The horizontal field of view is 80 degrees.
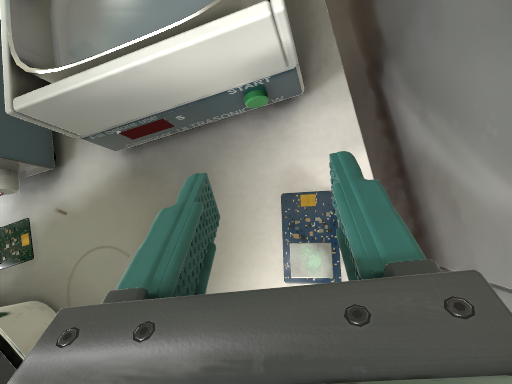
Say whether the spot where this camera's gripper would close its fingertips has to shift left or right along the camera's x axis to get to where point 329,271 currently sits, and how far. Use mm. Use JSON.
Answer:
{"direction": "right", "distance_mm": 41}

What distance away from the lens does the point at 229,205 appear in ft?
0.74

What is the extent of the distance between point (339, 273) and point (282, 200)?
0.202ft

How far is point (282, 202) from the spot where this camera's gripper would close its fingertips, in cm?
6.4

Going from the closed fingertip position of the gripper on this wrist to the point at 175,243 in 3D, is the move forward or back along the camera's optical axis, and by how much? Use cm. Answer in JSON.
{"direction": "back", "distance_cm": 4.8}

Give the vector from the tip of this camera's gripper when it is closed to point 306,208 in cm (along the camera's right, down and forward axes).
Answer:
(2.7, 1.4, 5.8)

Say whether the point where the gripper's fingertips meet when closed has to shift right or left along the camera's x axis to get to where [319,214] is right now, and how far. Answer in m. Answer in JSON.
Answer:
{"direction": "right", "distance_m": 0.036}

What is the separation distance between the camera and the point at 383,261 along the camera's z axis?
0.262ft

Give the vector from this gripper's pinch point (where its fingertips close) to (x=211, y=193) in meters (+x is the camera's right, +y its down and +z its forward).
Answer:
(-0.029, 0.003, -0.002)

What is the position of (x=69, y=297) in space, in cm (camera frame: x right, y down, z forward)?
(-15.4, 8.7, 25.3)

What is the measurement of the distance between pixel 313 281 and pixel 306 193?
59 millimetres

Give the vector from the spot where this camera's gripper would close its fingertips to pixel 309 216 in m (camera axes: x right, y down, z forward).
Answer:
(0.029, 0.019, 0.057)

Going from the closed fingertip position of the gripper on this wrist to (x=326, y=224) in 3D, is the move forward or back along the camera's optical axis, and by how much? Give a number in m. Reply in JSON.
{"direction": "forward", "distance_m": 0.052}

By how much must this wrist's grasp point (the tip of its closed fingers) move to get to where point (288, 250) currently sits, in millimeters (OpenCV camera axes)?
(15, 43, 57)

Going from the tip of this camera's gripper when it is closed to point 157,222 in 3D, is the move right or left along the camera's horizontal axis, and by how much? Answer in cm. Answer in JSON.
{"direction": "left", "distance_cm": 4.5}

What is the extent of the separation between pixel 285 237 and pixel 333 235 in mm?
32

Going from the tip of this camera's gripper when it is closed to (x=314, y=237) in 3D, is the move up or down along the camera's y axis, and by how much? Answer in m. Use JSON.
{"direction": "down", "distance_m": 0.033}

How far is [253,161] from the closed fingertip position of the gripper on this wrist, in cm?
7.7

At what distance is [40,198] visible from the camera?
0.27 metres

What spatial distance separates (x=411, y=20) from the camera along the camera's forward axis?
0.18 meters
